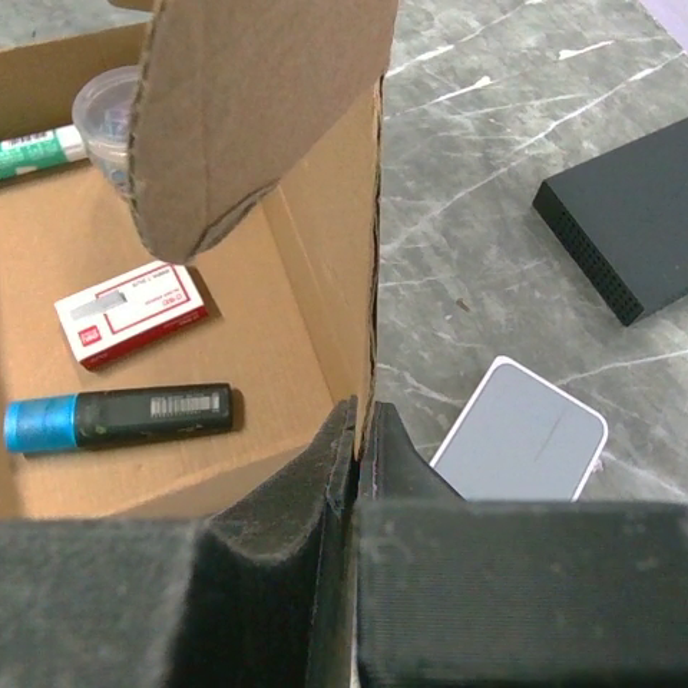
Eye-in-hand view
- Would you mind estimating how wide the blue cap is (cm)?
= 3.2
